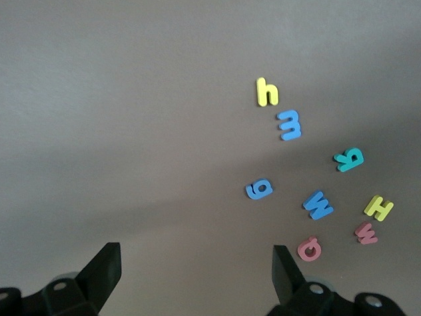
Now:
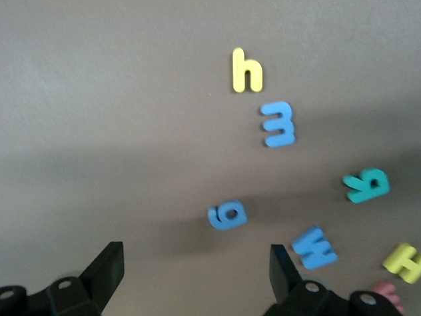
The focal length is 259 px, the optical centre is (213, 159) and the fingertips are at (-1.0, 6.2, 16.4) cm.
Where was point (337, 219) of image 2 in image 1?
[331, 184]
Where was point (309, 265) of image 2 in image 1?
[315, 216]
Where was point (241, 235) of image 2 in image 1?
[270, 201]
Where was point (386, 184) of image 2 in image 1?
[361, 157]
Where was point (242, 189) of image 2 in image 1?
[268, 170]
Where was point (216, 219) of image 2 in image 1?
[252, 193]
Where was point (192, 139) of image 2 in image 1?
[232, 139]
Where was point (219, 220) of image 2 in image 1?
[254, 193]
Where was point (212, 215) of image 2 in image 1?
[249, 190]
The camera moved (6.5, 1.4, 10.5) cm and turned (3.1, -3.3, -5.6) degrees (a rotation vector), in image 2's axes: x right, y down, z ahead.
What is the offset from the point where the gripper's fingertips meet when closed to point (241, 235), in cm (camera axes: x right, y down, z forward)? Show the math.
Same point in image 1: (270, 201)
Lens distortion: small
Without the rotation = (270, 201) rotated by (-3.1, 3.3, 5.6) degrees = (281, 222)
Disparity in x = 281 - 241 = 40 px
Pixels from centre = 281 - 213 = 68 px
Depth = (focal length · move right - pixels from centre · move ahead) / disparity = (259 · 6.5 - 68 · 10.5) / 40 = (1683.5 - 714) / 40 = 969.5 / 40 = 24.2 cm
Right of the camera = (x - centre x) · depth / focal length = (241 - 213) · 24.2 / 259 = 2.6 cm
Down from the camera = (y - centre y) · depth / focal length = (235 - 159) · 24.2 / 259 = 7.1 cm
From the fingertips = (right, down, depth) - fingertips = (2.6, 7.1, 24.2) - (-1.0, 6.2, 16.4) = (3.6, 0.9, 7.8) cm
Would the fingertips close on that exact spot? no
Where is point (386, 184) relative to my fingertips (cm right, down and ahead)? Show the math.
Same point in image 1: (361, 157)
Lens distortion: small
Without the rotation = (361, 157) rotated by (-3.1, 3.3, 5.6) degrees = (381, 187)
Disparity in x = 381 - 386 = -5 px, too small to triangulate
Estimated depth ≈ 22.9 cm
Right of the camera ≈ 15.5 cm
Down from the camera ≈ 2.2 cm
From the fingertips = (right, down, depth) - fingertips = (15.5, 2.2, 22.9) - (-1.0, 6.2, 16.4) = (16.5, -4.0, 6.5) cm
Would the fingertips close on that exact spot? no
